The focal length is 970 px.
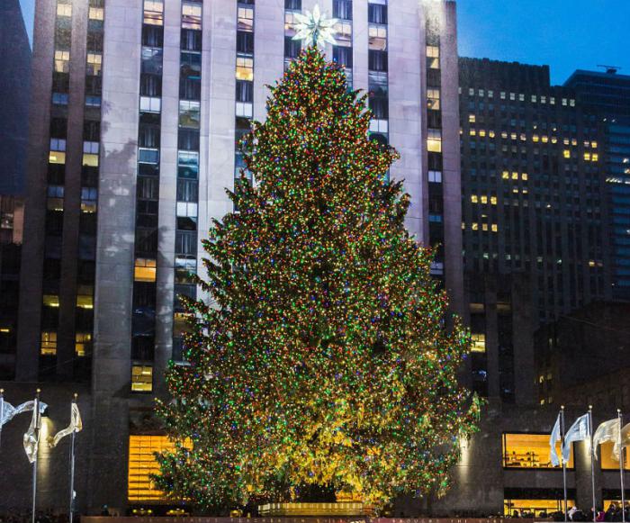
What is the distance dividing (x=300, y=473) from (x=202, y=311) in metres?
9.52

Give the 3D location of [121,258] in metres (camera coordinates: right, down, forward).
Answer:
(-13.54, -0.19, 68.31)

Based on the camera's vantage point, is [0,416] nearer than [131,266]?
Yes

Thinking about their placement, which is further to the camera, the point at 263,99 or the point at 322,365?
the point at 263,99

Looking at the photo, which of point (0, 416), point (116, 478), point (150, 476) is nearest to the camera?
point (0, 416)

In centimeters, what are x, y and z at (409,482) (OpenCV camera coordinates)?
(395, 917, 4053)

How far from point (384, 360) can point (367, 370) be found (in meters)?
1.43

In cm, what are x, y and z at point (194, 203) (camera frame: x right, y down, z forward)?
(-869, -417, 7044)

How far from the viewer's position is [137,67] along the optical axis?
72.0m

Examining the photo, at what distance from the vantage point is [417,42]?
78.1 meters

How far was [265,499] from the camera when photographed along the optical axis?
44.1 meters

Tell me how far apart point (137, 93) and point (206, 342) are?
33.4 meters

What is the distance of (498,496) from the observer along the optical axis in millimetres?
64938

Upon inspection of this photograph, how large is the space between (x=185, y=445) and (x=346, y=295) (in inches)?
1245

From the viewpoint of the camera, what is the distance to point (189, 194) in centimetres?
7056

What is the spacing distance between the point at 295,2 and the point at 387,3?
767 cm

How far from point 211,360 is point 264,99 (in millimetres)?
35865

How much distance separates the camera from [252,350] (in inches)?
1545

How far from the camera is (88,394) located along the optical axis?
212ft

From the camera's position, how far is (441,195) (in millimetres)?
78938

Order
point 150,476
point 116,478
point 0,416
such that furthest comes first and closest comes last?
1. point 116,478
2. point 150,476
3. point 0,416

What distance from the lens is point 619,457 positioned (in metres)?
36.8
